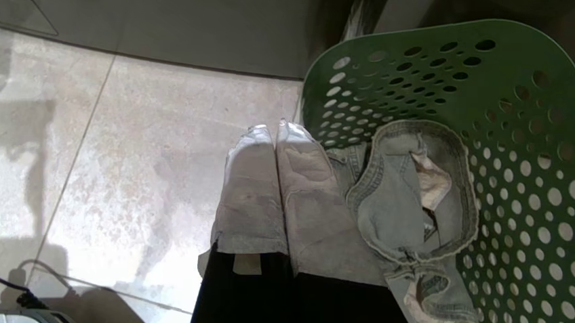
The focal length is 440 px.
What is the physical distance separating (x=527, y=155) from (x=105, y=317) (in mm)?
602

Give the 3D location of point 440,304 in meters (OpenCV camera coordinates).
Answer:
(0.211, 0.200, 0.639)

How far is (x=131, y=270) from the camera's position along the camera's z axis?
2.145ft

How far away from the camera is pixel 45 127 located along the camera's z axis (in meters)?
0.70

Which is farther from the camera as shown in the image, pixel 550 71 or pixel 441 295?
pixel 441 295

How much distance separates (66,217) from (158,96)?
25.0cm

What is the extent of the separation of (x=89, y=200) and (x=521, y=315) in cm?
61.9

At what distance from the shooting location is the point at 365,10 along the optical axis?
0.56 m

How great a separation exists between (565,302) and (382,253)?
0.663 ft

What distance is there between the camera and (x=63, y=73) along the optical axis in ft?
2.40

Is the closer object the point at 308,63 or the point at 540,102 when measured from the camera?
the point at 540,102

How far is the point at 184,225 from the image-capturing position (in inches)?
26.79

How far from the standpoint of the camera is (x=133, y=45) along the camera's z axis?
0.70m

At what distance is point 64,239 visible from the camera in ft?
2.15

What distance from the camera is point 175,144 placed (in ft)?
2.35

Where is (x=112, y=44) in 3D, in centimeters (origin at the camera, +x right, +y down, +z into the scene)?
(-29.6, -19.8, 70.4)

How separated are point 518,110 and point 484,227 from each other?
169mm

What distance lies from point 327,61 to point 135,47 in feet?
1.31

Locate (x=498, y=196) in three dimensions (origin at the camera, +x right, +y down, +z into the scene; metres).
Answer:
(0.256, 0.043, 0.569)

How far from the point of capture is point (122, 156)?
0.70 metres

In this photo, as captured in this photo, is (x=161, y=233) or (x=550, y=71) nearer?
(x=550, y=71)
